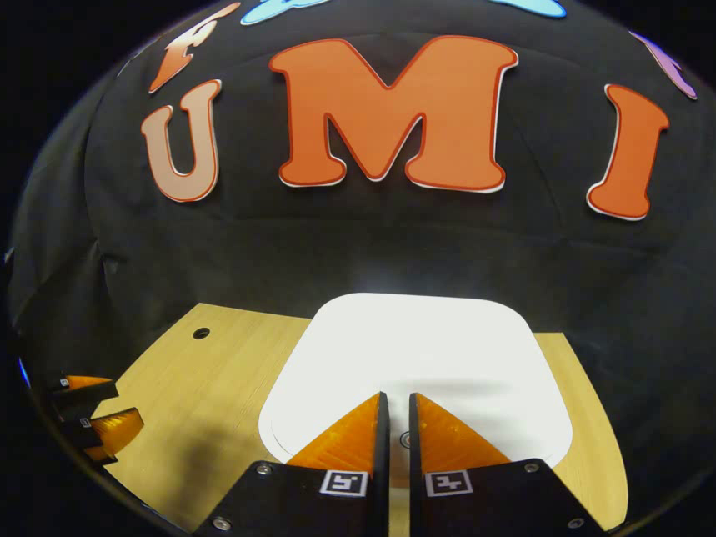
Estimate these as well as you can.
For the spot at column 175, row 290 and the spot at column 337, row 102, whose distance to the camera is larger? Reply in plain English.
When the spot at column 175, row 290 and the spot at column 337, row 102 are compared by camera distance, the farther is the spot at column 175, row 290.
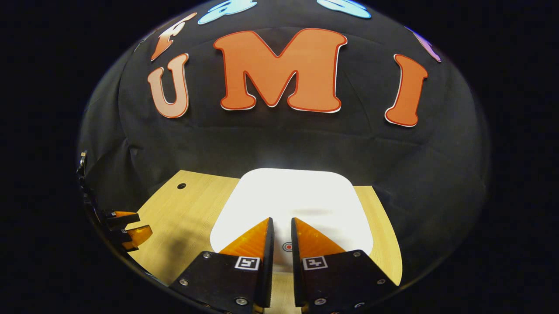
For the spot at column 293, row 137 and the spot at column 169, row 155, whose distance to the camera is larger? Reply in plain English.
When the spot at column 293, row 137 and the spot at column 169, row 155 are compared by camera distance, the farther is the spot at column 169, row 155.
